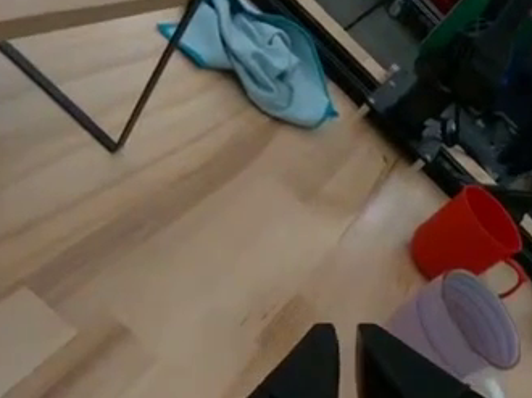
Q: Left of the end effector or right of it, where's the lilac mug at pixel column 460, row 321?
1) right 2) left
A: 1
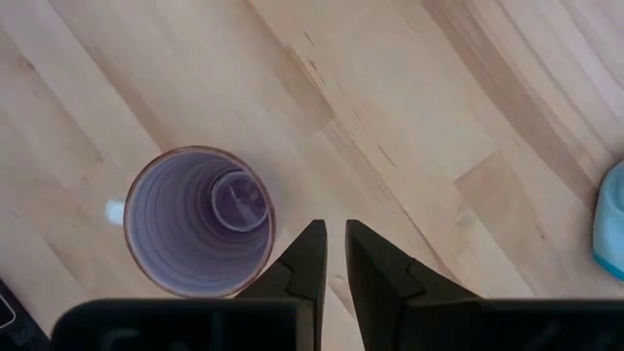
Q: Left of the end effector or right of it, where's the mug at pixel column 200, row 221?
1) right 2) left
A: 2
